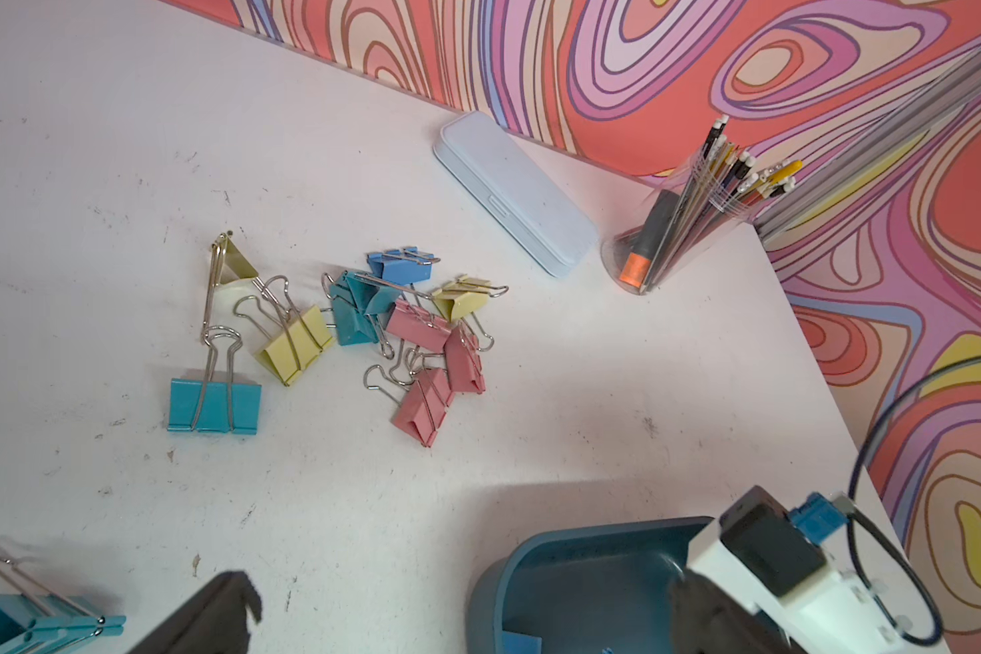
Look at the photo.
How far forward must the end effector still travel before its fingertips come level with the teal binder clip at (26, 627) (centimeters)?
5.4
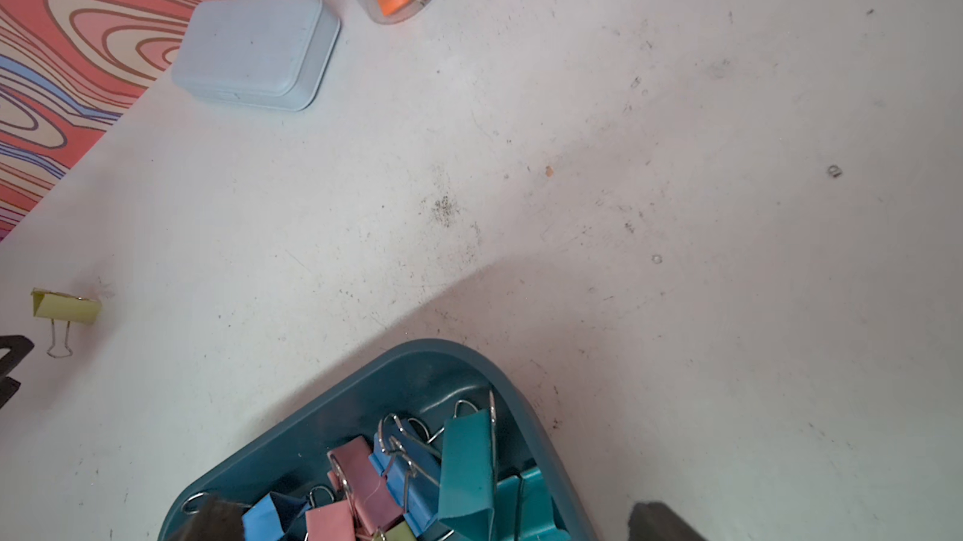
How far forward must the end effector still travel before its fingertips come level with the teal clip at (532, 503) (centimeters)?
7.0
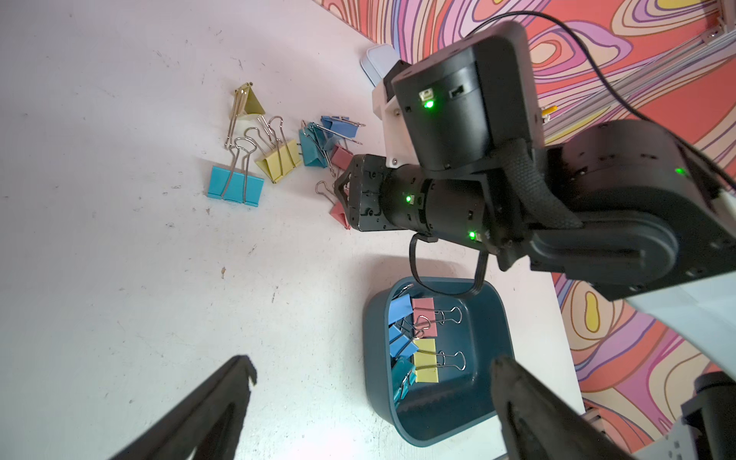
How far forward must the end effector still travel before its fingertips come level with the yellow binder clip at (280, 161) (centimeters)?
25.4
